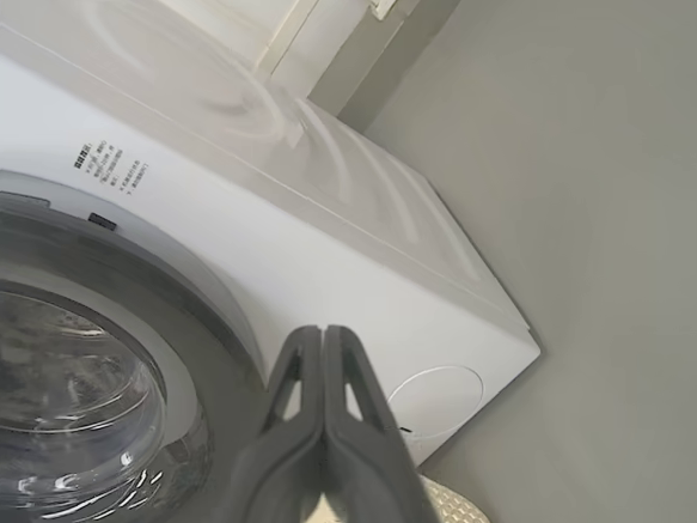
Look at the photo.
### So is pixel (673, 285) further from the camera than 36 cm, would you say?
yes

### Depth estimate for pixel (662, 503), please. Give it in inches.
Approximately 17.8 in.

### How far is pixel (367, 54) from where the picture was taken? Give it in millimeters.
Pixel (367, 54) sits about 1068 mm away.

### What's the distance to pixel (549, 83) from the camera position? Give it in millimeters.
Estimated at 756 mm.

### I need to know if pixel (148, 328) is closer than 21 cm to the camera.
no

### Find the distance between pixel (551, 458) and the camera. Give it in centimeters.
The camera is 54.4 cm from pixel (551, 458).

